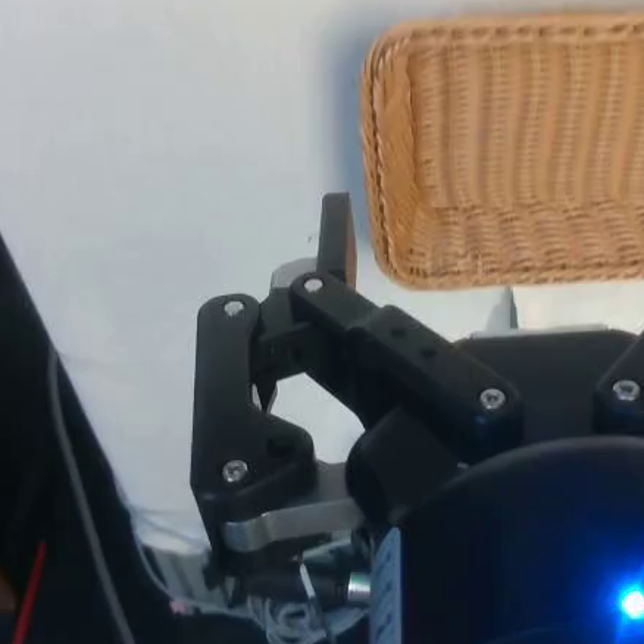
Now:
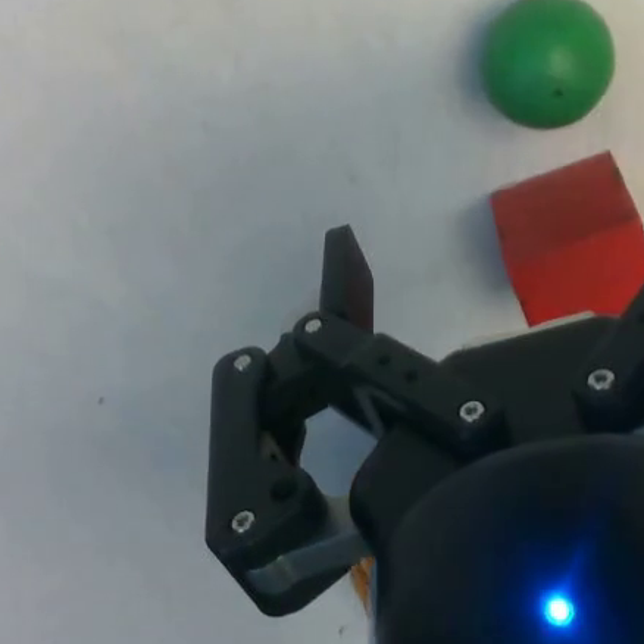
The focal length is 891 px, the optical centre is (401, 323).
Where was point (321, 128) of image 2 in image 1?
out of view
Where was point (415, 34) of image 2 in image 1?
out of view
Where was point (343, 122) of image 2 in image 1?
out of view
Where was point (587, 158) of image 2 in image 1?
out of view
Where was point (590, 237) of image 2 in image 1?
out of view
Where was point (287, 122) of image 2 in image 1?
out of view
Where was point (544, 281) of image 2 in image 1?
out of view
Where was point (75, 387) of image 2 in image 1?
out of view
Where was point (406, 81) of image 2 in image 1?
out of view
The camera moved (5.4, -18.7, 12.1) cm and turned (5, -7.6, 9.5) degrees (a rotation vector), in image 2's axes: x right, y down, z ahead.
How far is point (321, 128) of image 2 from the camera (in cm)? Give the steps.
Same point in image 1: out of view, so can't triangulate
Depth ≈ 33.7 cm
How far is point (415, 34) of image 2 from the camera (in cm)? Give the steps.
Same point in image 1: out of view, so can't triangulate
Depth ≈ 31.6 cm
